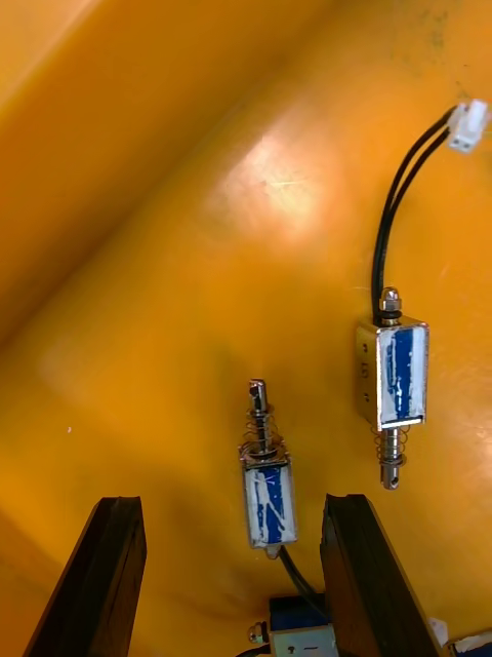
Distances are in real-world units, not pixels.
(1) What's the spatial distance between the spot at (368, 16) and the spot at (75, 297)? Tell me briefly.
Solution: Just about 12 centimeters.
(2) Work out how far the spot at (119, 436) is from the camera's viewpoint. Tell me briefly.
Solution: Close to 14 centimeters.
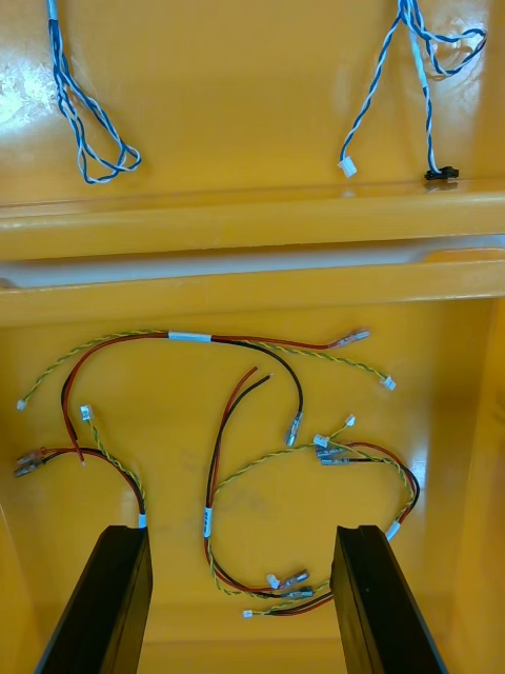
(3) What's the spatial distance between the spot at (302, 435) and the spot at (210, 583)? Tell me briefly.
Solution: Just about 13 centimeters.
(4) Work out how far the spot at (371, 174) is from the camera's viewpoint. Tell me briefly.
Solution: Close to 20 centimeters.
